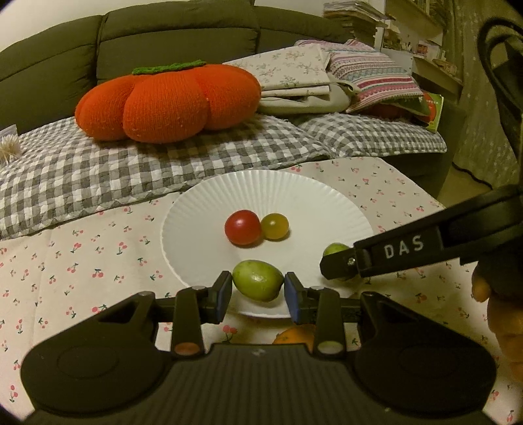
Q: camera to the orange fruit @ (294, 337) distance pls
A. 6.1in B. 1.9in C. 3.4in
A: A
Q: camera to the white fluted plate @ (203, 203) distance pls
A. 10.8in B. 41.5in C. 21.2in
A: A
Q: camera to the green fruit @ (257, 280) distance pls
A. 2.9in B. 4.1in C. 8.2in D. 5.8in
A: D
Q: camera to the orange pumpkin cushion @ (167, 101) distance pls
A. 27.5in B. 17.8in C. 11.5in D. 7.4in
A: C
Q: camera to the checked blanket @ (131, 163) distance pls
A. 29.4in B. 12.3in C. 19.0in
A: B
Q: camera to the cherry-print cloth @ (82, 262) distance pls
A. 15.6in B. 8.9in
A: B
